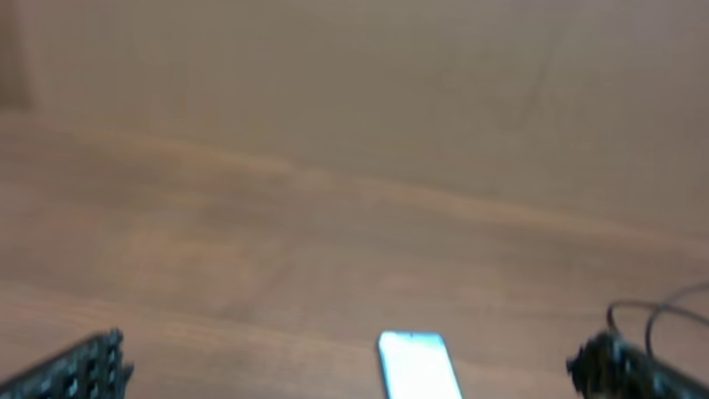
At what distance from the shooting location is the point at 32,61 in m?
0.699

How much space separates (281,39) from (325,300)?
0.406 meters

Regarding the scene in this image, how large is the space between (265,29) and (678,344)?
0.719 m

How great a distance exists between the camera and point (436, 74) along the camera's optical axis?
70.9cm

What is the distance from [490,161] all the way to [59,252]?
2.149ft

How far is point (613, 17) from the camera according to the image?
26.13 inches

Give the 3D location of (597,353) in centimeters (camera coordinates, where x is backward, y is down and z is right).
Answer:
(-9.2, 3.1, 5.0)

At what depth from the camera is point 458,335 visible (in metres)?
0.523

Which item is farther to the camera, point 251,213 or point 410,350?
point 251,213

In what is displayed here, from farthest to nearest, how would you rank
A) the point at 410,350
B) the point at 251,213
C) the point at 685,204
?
the point at 685,204, the point at 251,213, the point at 410,350

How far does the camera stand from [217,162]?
72.3 centimetres

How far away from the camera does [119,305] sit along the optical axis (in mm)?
456

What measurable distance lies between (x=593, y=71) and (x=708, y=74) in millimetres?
176

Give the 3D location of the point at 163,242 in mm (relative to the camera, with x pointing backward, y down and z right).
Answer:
(-547, 53, -239)

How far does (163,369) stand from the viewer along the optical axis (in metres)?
0.408

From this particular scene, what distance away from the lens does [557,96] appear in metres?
0.724

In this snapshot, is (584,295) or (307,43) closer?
(584,295)

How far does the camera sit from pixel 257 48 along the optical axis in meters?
0.688

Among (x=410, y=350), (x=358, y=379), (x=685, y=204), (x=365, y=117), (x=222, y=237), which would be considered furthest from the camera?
(x=685, y=204)

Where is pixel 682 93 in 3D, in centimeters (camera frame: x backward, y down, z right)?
(-72.0, -16.7, 51.9)

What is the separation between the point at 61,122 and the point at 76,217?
0.898 feet

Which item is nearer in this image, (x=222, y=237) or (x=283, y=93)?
(x=222, y=237)

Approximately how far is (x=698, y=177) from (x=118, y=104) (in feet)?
3.313
